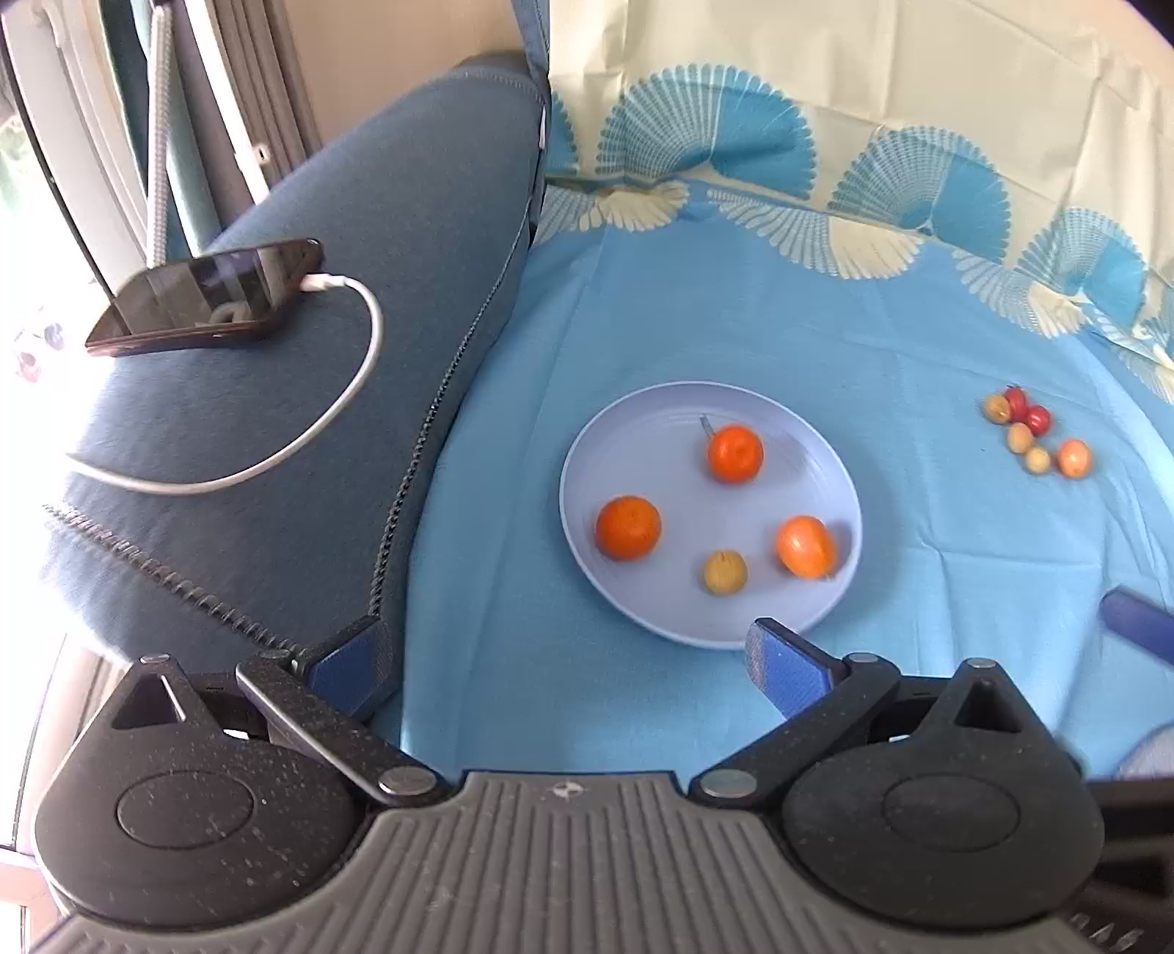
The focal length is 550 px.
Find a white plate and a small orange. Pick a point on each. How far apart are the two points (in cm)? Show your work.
White plate: pixel (642, 445), depth: about 37.5 cm
Small orange: pixel (625, 525), depth: about 31.9 cm
Offset across the image: about 5.4 cm
Depth offset = 37.5 - 31.9 = 5.6 cm
Distance = sqrt(offset across the image^2 + depth offset^2) = sqrt(5.4^2 + 5.6^2) = 7.8 cm
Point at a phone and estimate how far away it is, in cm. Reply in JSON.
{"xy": [230, 296], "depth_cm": 23.4}
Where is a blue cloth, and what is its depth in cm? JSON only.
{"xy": [984, 558], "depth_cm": 32.8}
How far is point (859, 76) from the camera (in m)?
0.423
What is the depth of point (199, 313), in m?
0.228
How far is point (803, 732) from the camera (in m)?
0.070
